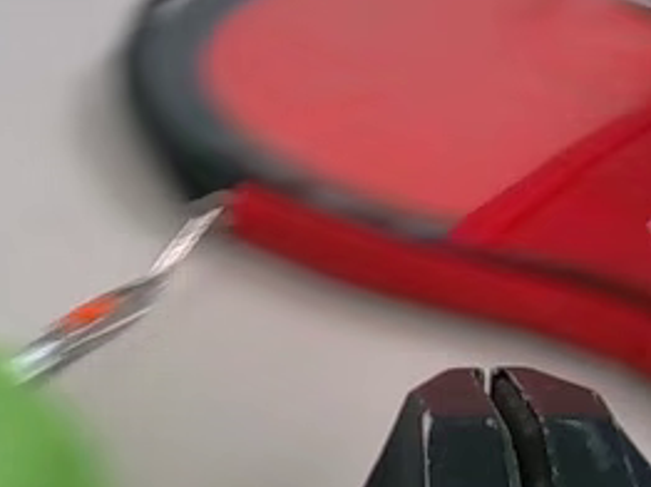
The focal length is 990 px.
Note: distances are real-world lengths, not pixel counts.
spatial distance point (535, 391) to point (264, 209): 16.2 centimetres.
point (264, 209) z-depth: 24.1 centimetres.
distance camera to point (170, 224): 26.2 centimetres.
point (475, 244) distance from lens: 22.5 centimetres.
